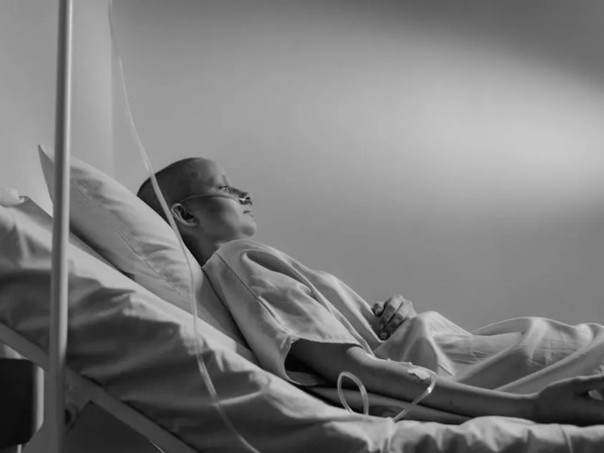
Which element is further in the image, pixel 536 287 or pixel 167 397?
pixel 536 287

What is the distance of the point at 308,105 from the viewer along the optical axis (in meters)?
2.48

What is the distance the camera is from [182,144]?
7.72 ft

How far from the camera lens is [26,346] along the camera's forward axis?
32.6 inches

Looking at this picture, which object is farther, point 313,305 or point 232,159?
point 232,159

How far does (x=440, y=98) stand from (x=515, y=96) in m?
0.27

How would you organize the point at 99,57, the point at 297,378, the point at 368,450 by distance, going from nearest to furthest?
1. the point at 368,450
2. the point at 297,378
3. the point at 99,57

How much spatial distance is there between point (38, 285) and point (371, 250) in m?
1.65

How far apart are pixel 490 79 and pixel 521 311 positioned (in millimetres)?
805

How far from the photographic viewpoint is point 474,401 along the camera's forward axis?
98 cm

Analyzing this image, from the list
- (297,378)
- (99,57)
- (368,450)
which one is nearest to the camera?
(368,450)

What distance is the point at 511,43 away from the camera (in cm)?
260

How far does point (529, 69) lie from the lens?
260 centimetres

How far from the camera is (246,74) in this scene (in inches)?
96.2

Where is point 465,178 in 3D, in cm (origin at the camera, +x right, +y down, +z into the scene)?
(56, -16, 253)

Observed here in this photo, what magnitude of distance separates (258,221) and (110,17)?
1.52 m

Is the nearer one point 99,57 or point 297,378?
point 297,378

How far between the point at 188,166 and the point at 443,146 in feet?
3.75

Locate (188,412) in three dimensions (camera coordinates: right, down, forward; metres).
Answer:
(-0.12, 0.20, 0.80)

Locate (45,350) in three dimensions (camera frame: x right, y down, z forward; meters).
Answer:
(-0.28, 0.14, 0.83)

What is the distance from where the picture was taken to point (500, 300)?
8.00 ft

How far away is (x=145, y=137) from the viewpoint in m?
2.34

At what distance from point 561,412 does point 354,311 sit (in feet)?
1.84
